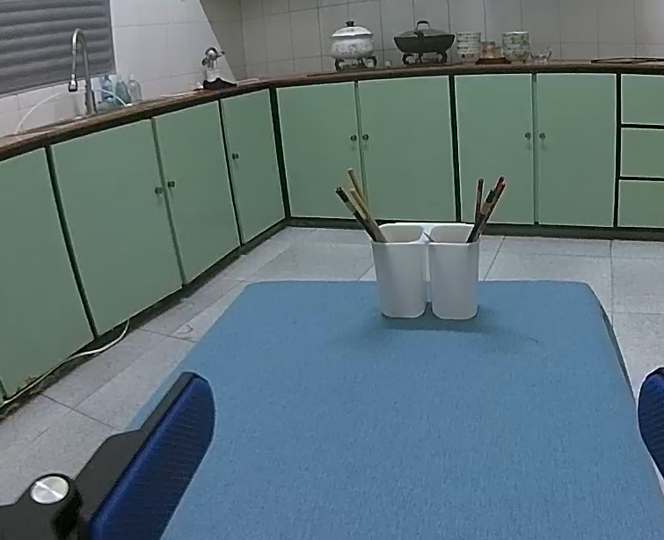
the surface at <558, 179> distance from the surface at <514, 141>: 0.26 m.
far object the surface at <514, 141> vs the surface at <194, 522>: The surface at <514, 141>.
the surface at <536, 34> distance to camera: 2.45 m.
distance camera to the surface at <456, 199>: 2.47 m.
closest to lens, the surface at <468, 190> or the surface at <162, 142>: The surface at <162, 142>.
